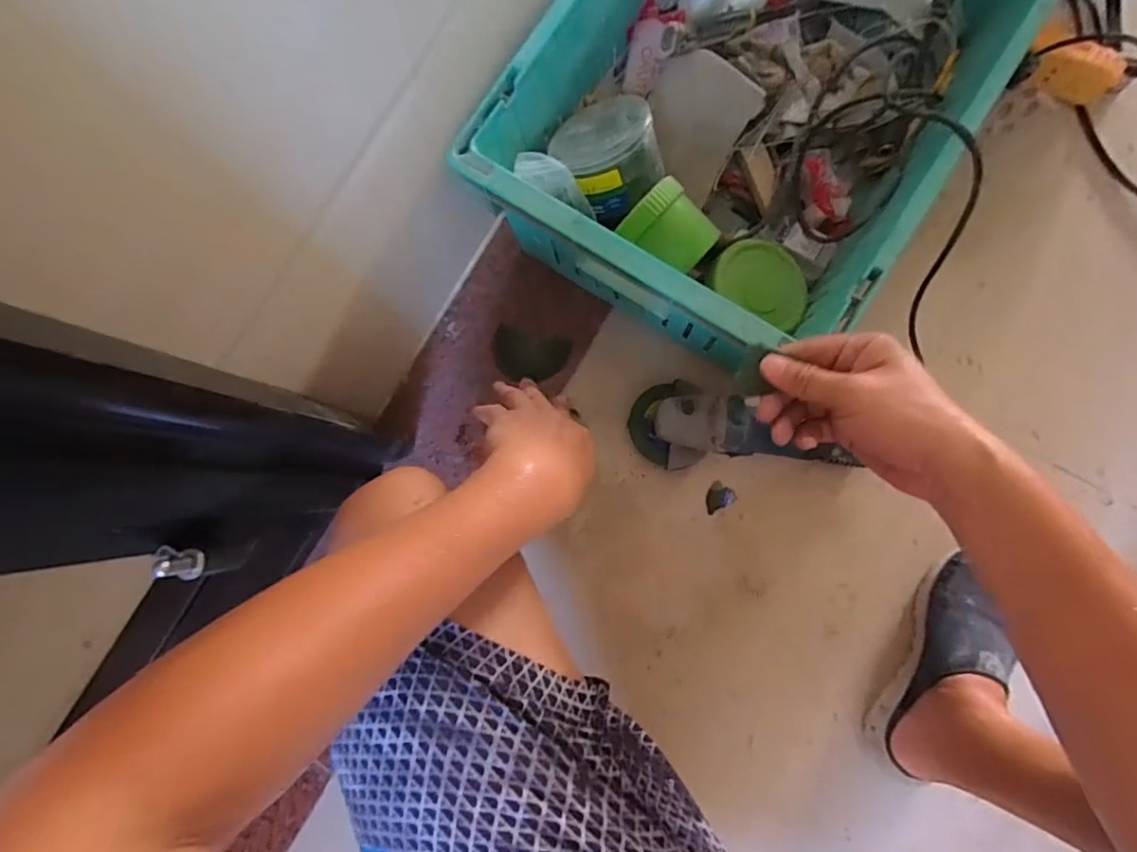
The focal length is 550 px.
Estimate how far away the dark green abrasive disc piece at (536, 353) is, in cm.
74.9
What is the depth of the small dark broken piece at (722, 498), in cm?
72.2
